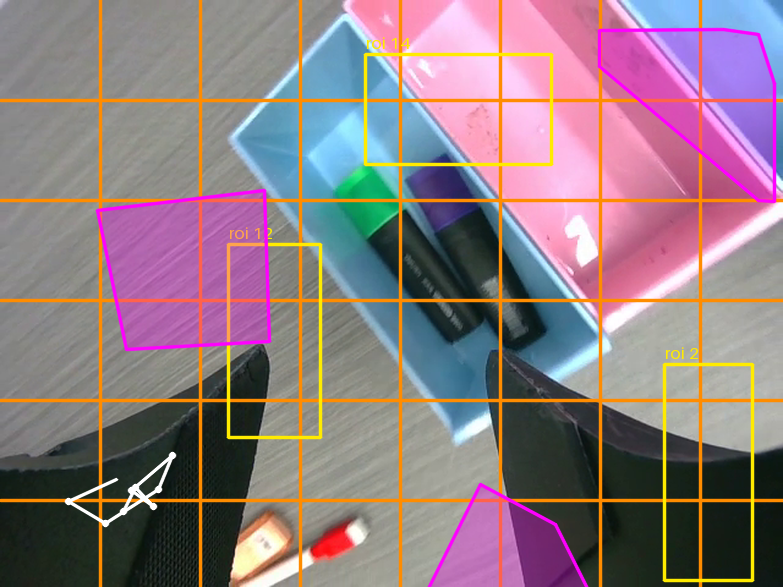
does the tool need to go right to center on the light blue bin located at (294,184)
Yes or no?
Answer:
no
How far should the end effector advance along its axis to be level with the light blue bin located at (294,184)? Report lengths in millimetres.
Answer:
111 millimeters
